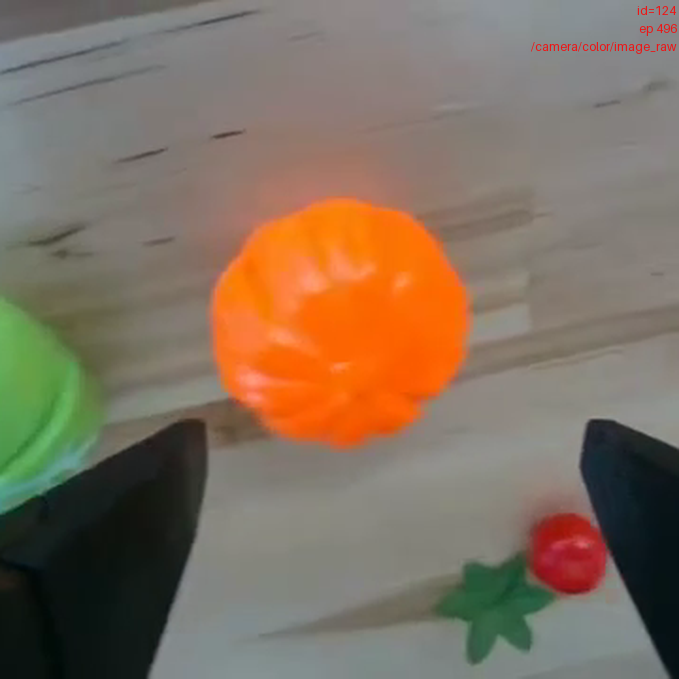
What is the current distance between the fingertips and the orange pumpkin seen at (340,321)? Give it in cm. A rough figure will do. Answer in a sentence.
The distance from the fingertips to the orange pumpkin seen at (340,321) is 3 centimetres.
